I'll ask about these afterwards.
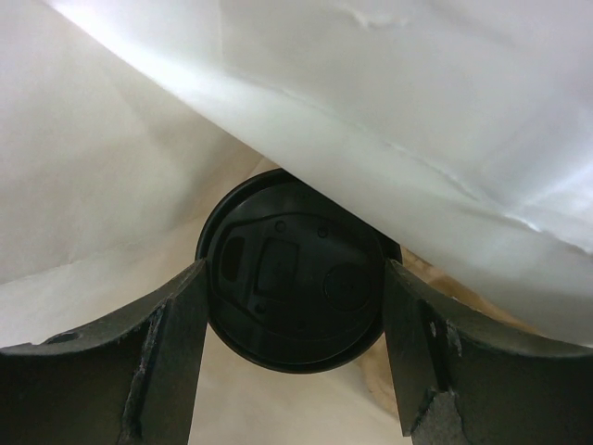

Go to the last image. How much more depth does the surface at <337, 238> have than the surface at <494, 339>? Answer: Looks like 0.069 meters.
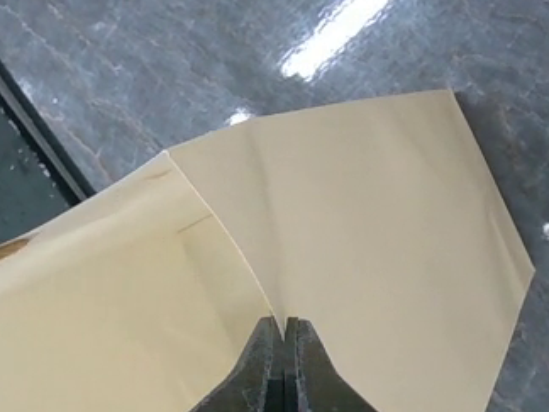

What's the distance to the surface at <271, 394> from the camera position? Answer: Somewhere near 0.102 meters.
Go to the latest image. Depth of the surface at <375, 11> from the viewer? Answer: Approximately 0.383 meters.
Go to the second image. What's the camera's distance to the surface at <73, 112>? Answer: Around 0.486 meters.
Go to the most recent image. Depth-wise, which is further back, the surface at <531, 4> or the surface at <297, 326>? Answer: That would be the surface at <531, 4>.
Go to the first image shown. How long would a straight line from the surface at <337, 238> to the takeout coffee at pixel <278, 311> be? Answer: I get 0.037 meters.
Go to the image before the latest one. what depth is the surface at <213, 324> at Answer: It's 0.144 meters away.
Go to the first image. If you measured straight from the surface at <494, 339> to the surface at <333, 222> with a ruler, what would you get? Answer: Roughly 0.077 meters.
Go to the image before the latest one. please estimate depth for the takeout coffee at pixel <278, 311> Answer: Close to 0.143 meters.
